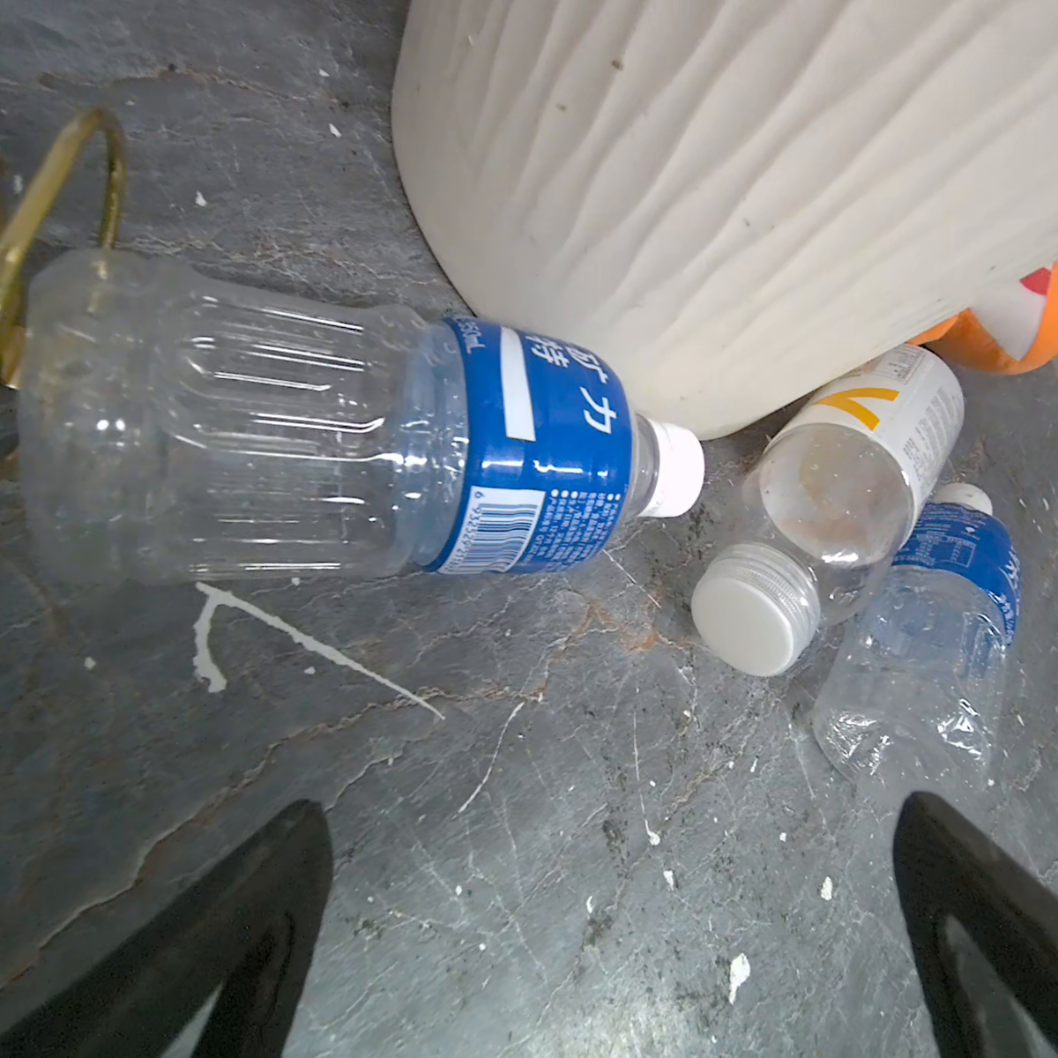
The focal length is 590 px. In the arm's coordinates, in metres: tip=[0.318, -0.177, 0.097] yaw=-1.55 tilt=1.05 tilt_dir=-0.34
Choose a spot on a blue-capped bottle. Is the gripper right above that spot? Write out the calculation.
Blue-capped bottle: pixel (249, 431)
Going straight down, the gripper lands at: (440, 841)
Error right in the image: about -0.065 m
Error up in the image: about 0.065 m
Image right, in the arm's axes = (cos(yaw), sin(yaw)) = (cos(-1.55), sin(-1.55)) = (0.021, -1.000)
Image up, in the arm's axes = (-sin(yaw), cos(yaw)) = (1.000, 0.021)
Move = error right * image right + error up * image up = -0.065 * (0.021, -1.000) + 0.065 * (1.000, 0.021) = (0.064, 0.066) m
New position = tip + move = (0.318, -0.177) + (0.064, 0.066) = (0.382, -0.111) m
Length of the move = sqrt(0.064^2 + 0.066^2) = 0.092 m
Lined up (within 0.02 m)? 0.092 >= 0.02, so no
